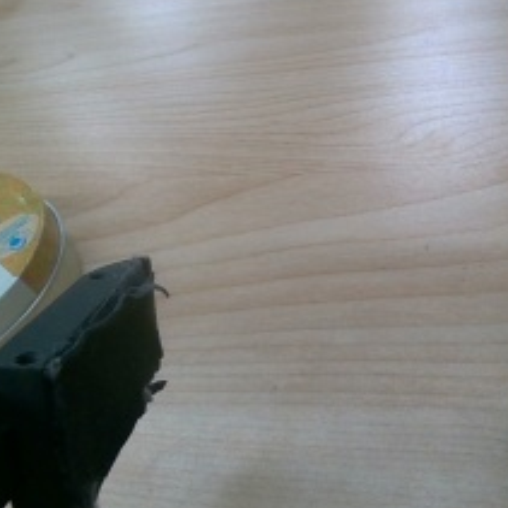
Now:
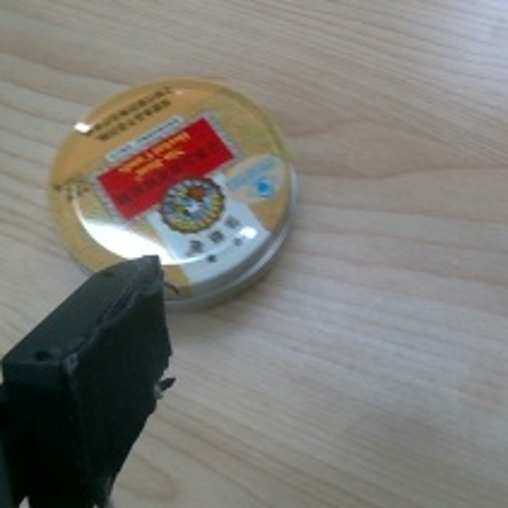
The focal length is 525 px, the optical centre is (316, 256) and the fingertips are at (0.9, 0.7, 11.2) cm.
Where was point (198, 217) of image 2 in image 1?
out of view
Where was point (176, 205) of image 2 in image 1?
out of view
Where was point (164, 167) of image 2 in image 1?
out of view
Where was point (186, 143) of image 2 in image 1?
out of view
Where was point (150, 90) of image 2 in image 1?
out of view
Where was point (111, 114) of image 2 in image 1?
out of view
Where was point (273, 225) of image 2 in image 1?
[22, 270]
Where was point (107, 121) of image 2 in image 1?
out of view
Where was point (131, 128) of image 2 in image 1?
out of view
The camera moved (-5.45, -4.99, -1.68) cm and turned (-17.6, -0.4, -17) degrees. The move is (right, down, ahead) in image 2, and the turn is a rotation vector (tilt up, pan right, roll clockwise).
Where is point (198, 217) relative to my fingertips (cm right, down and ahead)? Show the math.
Match in image 1: out of view, so can't triangulate
Depth by eye: about 14.4 cm
Right of the camera = (x - centre x) * depth / focal length = (198 - 316) * 14.4 / 525 = -3.2 cm
Down from the camera = (y - centre y) * depth / focal length = (217 - 256) * 14.4 / 525 = -1.1 cm
From the fingertips = (right, down, depth) - fingertips = (-3.2, -1.1, 14.4) - (0.9, 0.7, 11.2) = (-4.1, -1.8, 3.2) cm
Between the fingers? no
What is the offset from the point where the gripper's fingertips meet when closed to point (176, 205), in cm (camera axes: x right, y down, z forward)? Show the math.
Match in image 1: out of view, so can't triangulate
Depth by eye: about 14.5 cm
Right of the camera = (x - centre x) * depth / focal length = (176 - 316) * 14.5 / 525 = -3.9 cm
Down from the camera = (y - centre y) * depth / focal length = (205 - 256) * 14.5 / 525 = -1.4 cm
From the fingertips = (right, down, depth) - fingertips = (-3.9, -1.4, 14.5) - (0.9, 0.7, 11.2) = (-4.8, -2.1, 3.3) cm
Between the fingers? no
